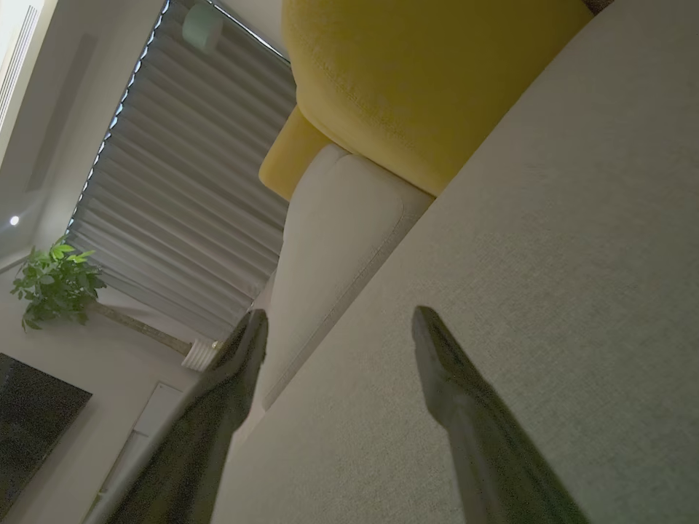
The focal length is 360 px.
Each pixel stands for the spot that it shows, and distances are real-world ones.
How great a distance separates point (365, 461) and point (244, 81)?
12.684 feet

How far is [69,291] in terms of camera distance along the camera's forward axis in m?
3.116

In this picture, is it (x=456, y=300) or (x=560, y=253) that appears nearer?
(x=560, y=253)

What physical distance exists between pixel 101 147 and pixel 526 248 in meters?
4.288

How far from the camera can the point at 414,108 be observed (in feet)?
1.702

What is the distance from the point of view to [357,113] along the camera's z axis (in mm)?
541

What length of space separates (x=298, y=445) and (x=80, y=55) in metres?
3.978

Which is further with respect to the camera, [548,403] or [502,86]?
[502,86]

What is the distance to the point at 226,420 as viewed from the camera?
0.239 feet

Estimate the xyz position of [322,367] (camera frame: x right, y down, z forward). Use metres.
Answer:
(-0.034, 0.129, 0.428)

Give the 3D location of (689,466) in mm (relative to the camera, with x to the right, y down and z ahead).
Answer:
(125, 74, 123)

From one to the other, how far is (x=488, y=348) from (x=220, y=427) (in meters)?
0.196

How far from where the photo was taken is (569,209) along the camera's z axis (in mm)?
240

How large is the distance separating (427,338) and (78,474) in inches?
123.32

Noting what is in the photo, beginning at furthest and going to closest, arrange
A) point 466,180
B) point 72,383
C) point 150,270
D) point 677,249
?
point 150,270, point 72,383, point 466,180, point 677,249

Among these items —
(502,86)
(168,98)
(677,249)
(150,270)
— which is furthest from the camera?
(150,270)

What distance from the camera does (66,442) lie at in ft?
7.549

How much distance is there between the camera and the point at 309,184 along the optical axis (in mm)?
2048

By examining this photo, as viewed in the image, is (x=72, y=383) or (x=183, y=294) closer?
(x=72, y=383)

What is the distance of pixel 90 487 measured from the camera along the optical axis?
2.160 meters

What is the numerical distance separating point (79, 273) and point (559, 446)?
3.943 m

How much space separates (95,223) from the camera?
3.744 meters

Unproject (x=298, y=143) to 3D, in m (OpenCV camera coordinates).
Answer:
(-0.398, -0.910, 2.811)
